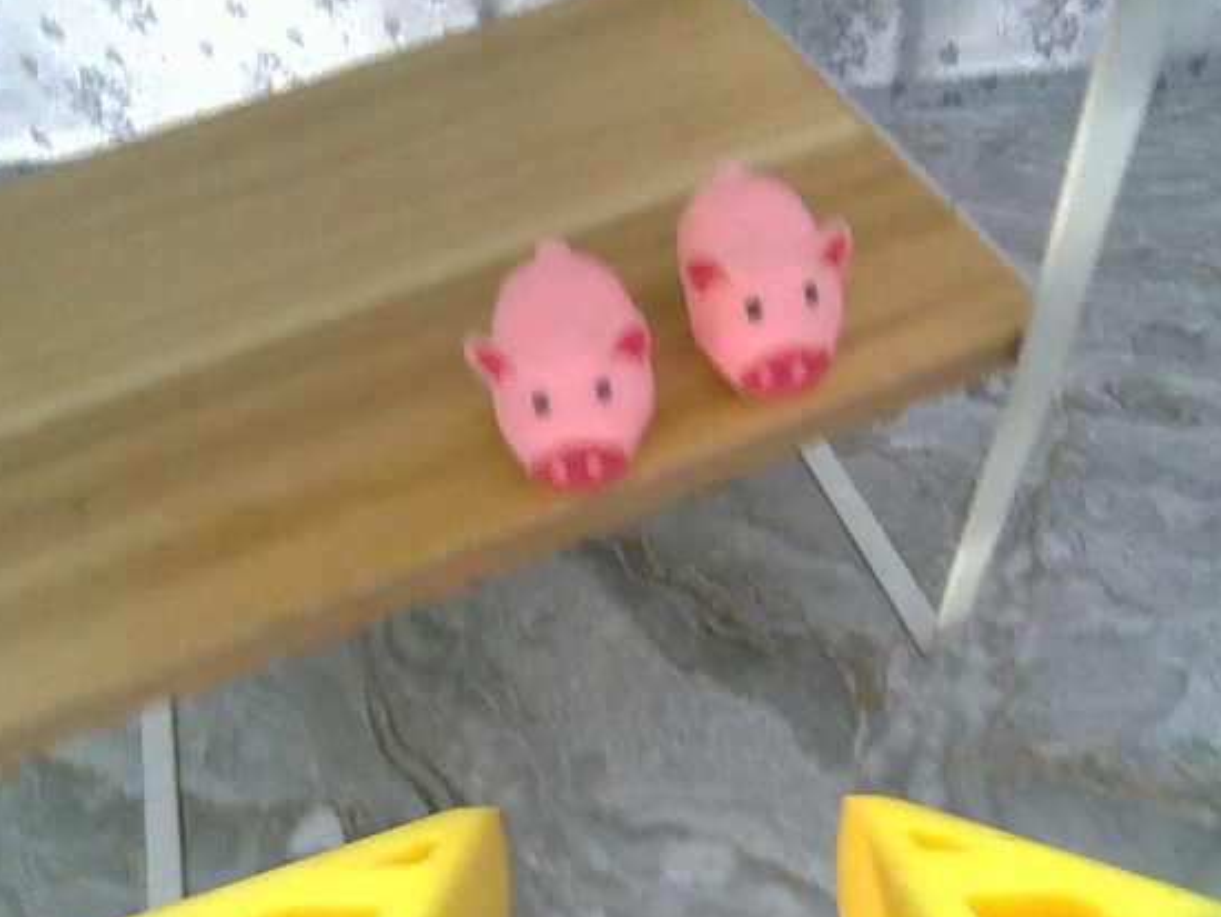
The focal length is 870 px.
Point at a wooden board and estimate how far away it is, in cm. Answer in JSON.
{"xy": [227, 449], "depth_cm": 18.7}
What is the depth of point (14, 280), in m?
0.232
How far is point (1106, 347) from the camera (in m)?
0.381
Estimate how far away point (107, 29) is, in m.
0.507
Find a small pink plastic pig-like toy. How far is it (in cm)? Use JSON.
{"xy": [562, 358], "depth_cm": 15.3}
